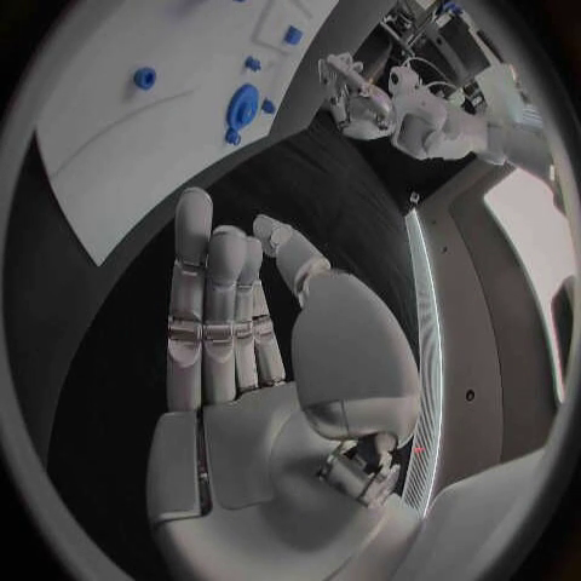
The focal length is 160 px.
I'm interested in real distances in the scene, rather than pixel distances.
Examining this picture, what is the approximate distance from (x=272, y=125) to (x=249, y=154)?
8.5 centimetres

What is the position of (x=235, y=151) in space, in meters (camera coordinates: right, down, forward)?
(-0.099, -0.221, 0.271)

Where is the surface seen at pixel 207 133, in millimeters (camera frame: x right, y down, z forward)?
(-104, -168, 165)

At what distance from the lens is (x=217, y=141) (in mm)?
192

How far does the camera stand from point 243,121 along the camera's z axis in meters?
0.185

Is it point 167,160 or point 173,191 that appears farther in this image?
point 173,191

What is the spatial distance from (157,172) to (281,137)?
42.1cm

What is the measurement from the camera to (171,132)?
0.374ft

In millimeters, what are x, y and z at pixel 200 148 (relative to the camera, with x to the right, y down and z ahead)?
(-116, -156, 172)

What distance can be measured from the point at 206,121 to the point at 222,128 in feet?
0.132

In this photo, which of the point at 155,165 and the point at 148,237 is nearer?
the point at 155,165

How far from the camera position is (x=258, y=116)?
237 millimetres

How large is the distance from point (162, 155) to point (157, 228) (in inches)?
4.09

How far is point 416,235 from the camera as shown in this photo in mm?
1785

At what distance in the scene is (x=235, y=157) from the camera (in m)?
0.287

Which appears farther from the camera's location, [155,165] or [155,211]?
[155,211]

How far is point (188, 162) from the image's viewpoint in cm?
17.0

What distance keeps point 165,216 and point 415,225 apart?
274.0 centimetres

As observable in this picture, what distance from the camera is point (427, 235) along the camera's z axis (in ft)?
5.381

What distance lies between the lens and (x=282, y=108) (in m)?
0.295

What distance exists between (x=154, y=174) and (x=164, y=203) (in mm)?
55
